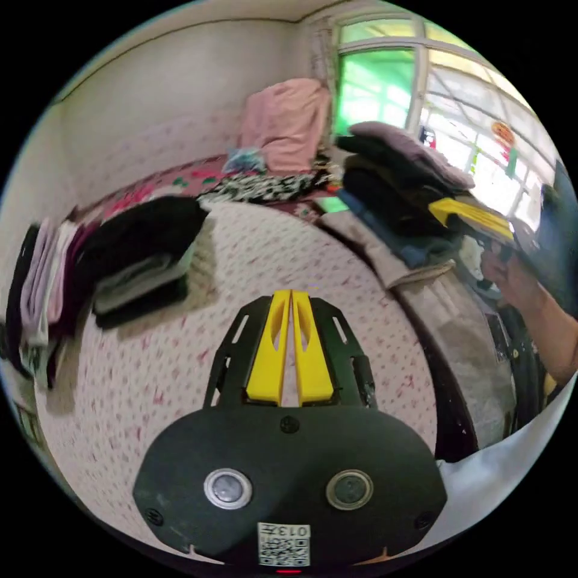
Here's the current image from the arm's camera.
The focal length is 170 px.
### Estimate the camera's range to the spot at pixel x=289, y=371.
8.5 inches or so.

